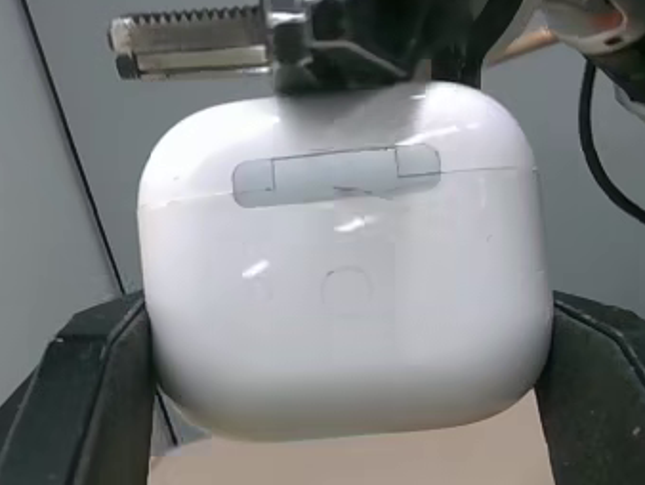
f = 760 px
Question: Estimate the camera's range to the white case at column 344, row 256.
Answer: Somewhere near 8.9 centimetres.

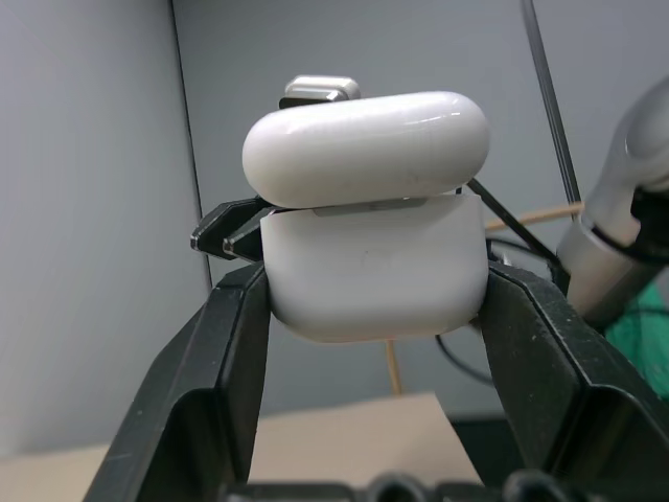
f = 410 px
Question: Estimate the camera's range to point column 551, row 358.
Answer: Somewhere near 6.5 centimetres.

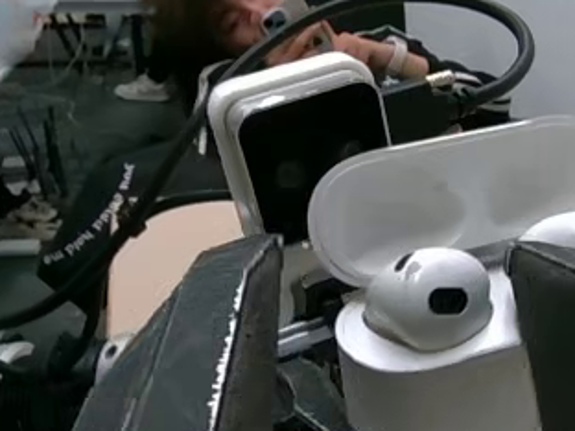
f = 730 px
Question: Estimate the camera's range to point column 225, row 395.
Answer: Somewhere near 6.3 centimetres.

